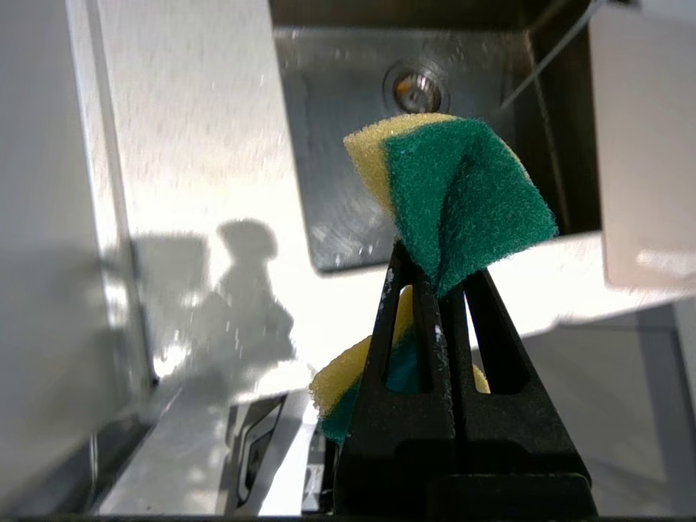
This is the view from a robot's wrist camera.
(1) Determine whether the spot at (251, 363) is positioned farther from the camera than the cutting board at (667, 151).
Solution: Nope.
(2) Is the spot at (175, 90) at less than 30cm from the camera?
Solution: Nope.
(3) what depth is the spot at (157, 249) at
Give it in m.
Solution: Approx. 0.454m.
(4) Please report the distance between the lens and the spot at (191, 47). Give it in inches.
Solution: Approx. 18.9in.
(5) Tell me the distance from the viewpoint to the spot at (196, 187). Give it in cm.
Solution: Approx. 46.8cm.
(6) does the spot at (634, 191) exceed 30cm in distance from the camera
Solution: Yep.
